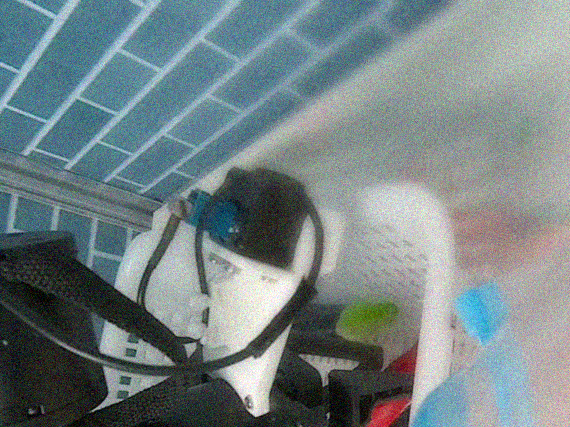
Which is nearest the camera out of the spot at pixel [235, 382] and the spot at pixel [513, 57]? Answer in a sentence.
The closer one is the spot at pixel [235, 382].

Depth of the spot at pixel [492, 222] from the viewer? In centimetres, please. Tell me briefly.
Looks like 34.1 cm.

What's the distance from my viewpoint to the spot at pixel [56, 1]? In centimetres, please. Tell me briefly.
Close to 53.6 cm.

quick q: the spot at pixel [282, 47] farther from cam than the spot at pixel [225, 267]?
yes

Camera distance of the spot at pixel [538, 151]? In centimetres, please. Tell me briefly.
About 32.7 cm.

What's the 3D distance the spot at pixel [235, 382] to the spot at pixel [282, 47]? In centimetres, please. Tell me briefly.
Roughly 34.9 cm.

